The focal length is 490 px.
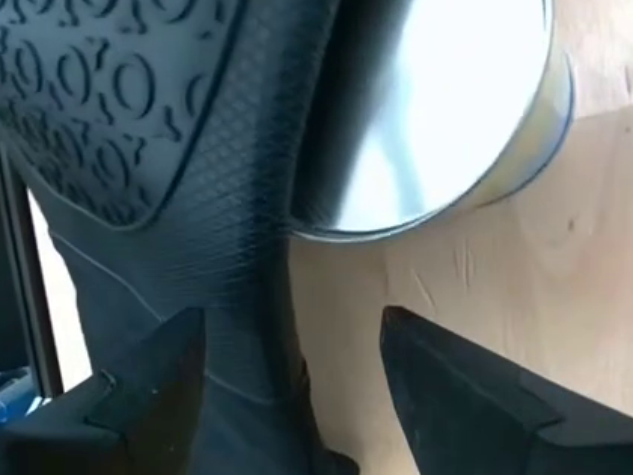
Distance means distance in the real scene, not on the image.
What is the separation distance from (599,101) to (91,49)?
0.143 meters

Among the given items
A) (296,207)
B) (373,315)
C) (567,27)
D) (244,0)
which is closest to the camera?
(244,0)

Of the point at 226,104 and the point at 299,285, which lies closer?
the point at 226,104

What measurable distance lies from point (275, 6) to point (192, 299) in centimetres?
7.7

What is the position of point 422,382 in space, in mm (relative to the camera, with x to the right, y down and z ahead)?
(18, 25, 87)

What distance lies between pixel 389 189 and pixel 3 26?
100mm

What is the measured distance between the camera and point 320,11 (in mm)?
80

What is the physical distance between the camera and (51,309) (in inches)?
11.91

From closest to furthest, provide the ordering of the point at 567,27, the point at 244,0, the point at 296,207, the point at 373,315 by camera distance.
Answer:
the point at 244,0 → the point at 296,207 → the point at 567,27 → the point at 373,315

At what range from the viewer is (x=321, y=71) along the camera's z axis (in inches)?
3.64

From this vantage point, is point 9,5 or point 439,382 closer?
point 439,382

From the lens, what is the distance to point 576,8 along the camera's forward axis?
0.516 ft

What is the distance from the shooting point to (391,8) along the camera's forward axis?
0.282 feet

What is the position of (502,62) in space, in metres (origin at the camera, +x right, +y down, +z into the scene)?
(0.028, -0.027, 0.079)

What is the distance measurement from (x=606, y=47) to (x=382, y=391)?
5.41 inches

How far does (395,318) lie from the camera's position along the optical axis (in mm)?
98

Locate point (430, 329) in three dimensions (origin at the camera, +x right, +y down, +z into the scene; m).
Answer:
(0.020, 0.016, 0.090)

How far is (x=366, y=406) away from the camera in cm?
20.2

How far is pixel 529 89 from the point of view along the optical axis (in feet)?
0.256

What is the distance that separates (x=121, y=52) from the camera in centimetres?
9.5

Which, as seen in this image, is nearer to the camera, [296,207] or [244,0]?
[244,0]

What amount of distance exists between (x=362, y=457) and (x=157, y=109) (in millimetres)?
168
